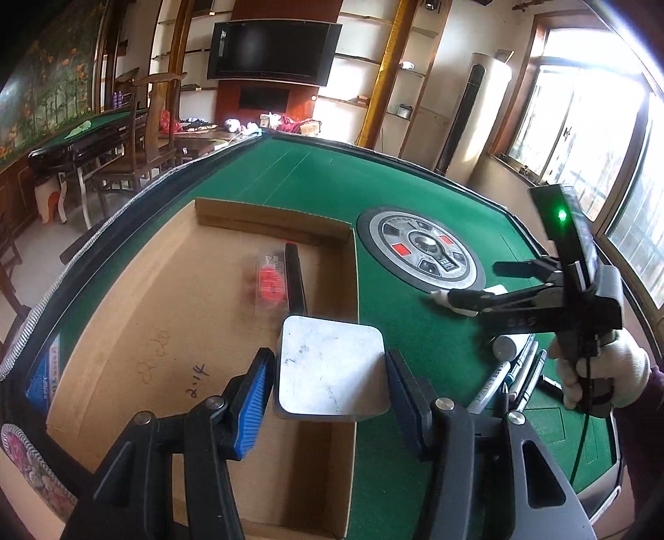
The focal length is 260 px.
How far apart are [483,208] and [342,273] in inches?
25.71

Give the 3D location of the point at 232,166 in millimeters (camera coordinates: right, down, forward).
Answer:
(-193, -243, 453)

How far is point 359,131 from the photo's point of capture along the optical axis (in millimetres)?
2110

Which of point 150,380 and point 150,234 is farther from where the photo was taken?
point 150,234

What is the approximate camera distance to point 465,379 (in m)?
0.223

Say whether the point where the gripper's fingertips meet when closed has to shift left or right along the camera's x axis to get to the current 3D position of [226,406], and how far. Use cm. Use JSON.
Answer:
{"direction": "left", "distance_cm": 3.2}

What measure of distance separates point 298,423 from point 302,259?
0.174 metres

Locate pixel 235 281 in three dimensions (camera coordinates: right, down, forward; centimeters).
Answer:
(-9.2, -0.5, 24.3)

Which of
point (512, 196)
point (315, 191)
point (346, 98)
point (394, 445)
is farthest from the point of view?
point (346, 98)

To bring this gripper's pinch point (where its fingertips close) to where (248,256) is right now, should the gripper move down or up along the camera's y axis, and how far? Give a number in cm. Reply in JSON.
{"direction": "up", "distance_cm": 6.7}

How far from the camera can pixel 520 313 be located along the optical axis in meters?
0.147

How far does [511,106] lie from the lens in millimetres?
1309

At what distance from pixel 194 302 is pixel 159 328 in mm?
42

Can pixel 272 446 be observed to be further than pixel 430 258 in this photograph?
No

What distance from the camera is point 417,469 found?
6.03 inches

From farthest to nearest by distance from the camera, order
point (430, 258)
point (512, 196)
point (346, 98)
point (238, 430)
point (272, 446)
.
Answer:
point (346, 98) > point (512, 196) > point (430, 258) > point (272, 446) > point (238, 430)

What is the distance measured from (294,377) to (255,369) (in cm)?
1.6

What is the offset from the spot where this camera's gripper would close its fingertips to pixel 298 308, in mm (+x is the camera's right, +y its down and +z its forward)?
(-26, -16, 94)

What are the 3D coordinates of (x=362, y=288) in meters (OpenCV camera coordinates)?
(0.039, 0.002, 0.283)

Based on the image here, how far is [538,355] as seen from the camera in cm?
25.6

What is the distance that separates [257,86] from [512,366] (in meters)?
2.719

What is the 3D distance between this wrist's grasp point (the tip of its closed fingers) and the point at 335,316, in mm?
103

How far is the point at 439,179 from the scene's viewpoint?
694 mm

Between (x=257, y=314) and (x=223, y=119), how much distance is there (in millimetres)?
2764

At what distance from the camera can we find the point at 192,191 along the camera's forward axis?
0.355m

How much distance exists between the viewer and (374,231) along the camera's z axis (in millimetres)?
377

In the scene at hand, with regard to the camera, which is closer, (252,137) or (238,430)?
(238,430)
